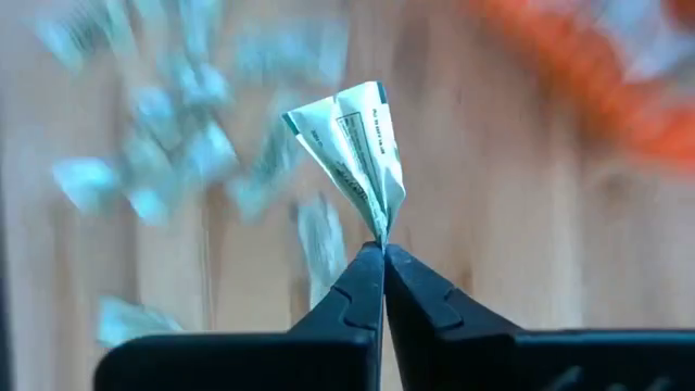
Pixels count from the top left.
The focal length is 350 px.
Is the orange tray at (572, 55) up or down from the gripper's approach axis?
Up.
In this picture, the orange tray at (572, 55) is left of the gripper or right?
Right.
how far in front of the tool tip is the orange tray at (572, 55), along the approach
About 2.5 inches.
